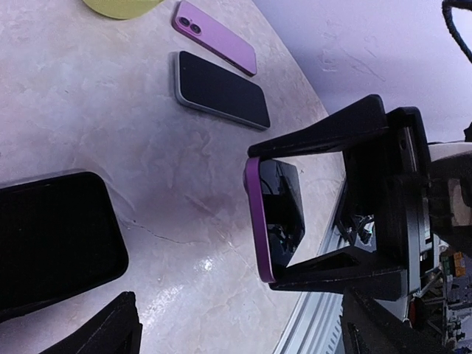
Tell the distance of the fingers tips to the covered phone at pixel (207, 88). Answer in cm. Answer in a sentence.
The distance from the fingertips to the covered phone at pixel (207, 88) is 24.0 cm.
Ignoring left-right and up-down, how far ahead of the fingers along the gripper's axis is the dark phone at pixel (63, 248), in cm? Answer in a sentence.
Only counting the approach direction, the dark phone at pixel (63, 248) is forward of the fingertip plane by 4.3 cm.
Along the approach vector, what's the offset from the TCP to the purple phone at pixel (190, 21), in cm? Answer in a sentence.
Looking down the gripper's axis, the fingertips are behind the purple phone at pixel (190, 21) by 29.5 cm.
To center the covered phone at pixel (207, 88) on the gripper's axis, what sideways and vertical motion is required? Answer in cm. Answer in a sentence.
To center the covered phone at pixel (207, 88) on the tool axis, the gripper moves 3.3 cm to the left and 5.4 cm up.
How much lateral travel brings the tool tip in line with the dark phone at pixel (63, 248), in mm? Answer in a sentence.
With respect to the gripper tips, the lateral displacement of the dark phone at pixel (63, 248) is 114 mm to the left.
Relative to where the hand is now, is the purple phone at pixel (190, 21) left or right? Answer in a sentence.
The purple phone at pixel (190, 21) lies to the gripper's left.
